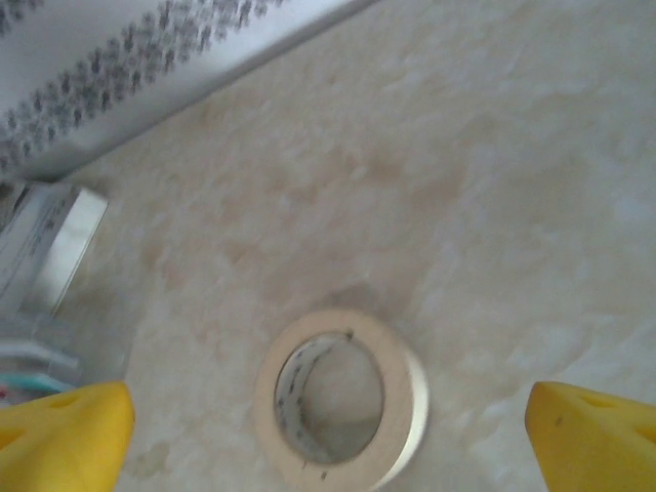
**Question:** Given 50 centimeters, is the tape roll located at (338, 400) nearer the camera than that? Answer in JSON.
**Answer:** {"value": true}

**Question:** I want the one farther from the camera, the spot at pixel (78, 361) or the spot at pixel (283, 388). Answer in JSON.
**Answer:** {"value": "spot at pixel (78, 361)"}

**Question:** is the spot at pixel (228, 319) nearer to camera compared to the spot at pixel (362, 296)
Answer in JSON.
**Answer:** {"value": false}

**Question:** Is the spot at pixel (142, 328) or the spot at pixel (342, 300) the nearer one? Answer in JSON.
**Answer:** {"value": "spot at pixel (342, 300)"}

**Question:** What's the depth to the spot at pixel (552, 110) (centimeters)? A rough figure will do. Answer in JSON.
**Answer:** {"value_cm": 30}

